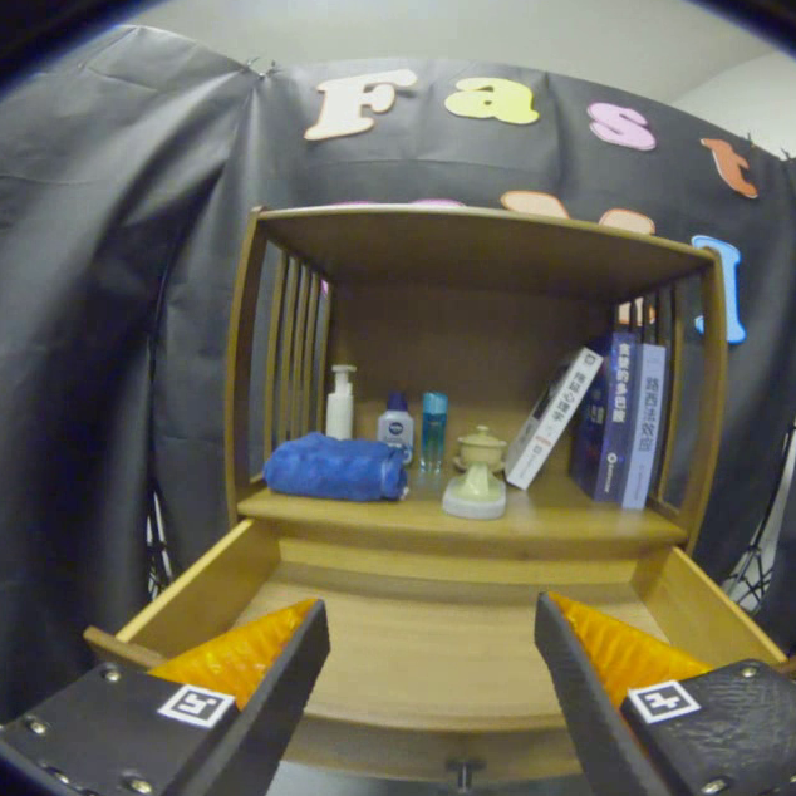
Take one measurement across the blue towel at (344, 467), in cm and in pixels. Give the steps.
Real size ~ 16.9 cm
Edges: (267, 460), (406, 473)
Size in the image = sqrt((406 - 267)**2 + (473 - 460)**2) = 140 px
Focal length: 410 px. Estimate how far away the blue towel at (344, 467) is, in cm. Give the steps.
Distance = focal length * real size / size in the image = 410 * 16.9 / 140 = 49.5 cm
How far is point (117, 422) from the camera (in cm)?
62.4
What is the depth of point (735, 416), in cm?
78.9
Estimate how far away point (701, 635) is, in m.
0.313
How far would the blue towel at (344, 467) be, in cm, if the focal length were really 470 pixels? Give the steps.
Distance = focal length * real size / size in the image = 470 * 16.9 / 140 = 56.7 cm
